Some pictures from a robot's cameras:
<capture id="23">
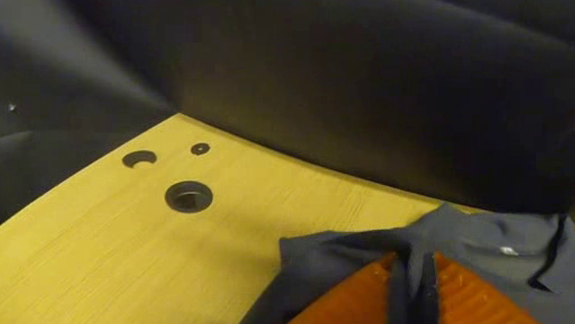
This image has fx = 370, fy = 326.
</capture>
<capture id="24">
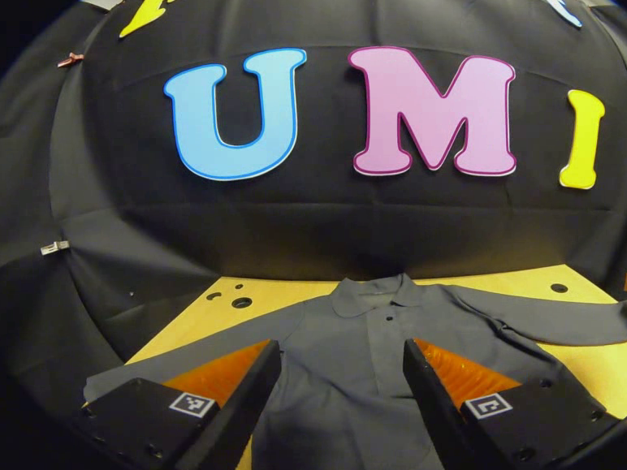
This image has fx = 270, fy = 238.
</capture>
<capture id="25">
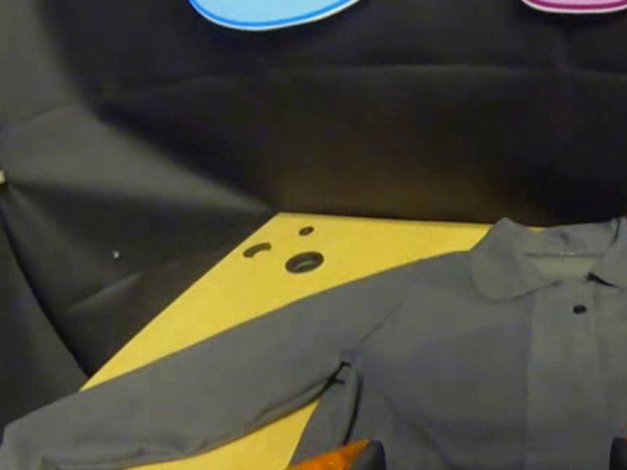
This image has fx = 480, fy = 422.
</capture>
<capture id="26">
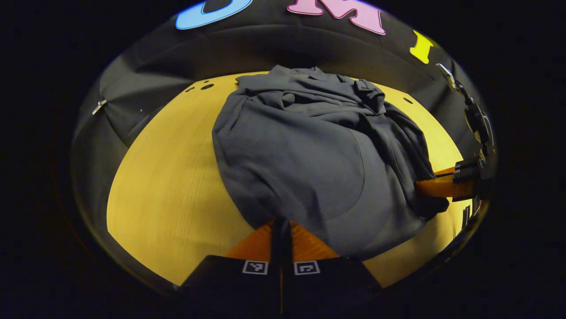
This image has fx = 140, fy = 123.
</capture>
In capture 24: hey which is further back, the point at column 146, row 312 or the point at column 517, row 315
the point at column 146, row 312
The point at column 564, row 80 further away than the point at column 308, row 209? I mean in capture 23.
no
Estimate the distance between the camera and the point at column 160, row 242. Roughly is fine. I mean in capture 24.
70 cm
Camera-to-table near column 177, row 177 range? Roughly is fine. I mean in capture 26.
19 cm
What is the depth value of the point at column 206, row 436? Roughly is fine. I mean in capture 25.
40 cm
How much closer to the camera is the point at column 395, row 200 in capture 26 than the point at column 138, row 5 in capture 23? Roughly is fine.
22 cm
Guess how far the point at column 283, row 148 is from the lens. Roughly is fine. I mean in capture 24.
50 cm
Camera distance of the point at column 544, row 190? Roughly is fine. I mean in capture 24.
41 cm
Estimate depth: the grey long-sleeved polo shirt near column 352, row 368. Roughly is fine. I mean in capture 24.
38 cm
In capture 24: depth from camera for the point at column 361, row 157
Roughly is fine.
48 cm
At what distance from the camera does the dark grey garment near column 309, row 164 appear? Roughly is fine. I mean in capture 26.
18 cm
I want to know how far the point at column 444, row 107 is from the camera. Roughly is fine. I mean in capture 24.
39 cm
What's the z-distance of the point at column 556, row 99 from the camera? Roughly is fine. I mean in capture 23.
21 cm
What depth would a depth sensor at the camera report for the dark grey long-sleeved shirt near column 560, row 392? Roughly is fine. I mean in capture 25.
33 cm
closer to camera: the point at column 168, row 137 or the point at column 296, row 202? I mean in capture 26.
the point at column 296, row 202
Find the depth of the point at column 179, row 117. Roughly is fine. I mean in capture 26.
29 cm
